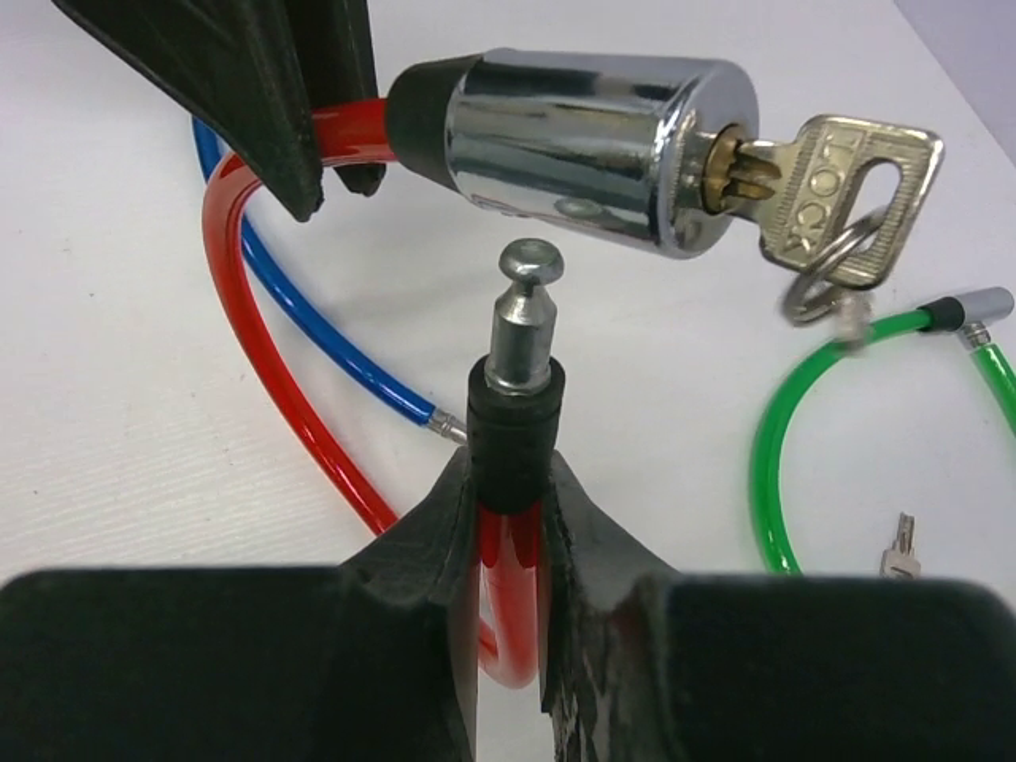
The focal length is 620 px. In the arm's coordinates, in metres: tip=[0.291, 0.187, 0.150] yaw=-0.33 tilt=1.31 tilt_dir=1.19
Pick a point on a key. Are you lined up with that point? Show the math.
Key: pixel (796, 189)
Spot straight below the gripper: (510, 465)
Error right in the picture: about 0.022 m
Error up in the picture: about 0.011 m
Picture right, in the arm's axes = (cos(yaw), sin(yaw)) = (cos(-0.33), sin(-0.33)) = (0.946, -0.324)
Picture up, in the arm's axes = (-sin(yaw), cos(yaw)) = (0.324, 0.946)
Move = error right * picture right + error up * picture up = 0.022 * (0.946, -0.324) + 0.011 * (0.324, 0.946) = (0.024, 0.003) m
Target = tip + move = (0.291, 0.187) + (0.024, 0.003) = (0.315, 0.190) m
Length of the move = sqrt(0.024^2 + 0.003^2) = 0.024 m
Lined up (within 0.02 m)? 0.024 >= 0.02, so no
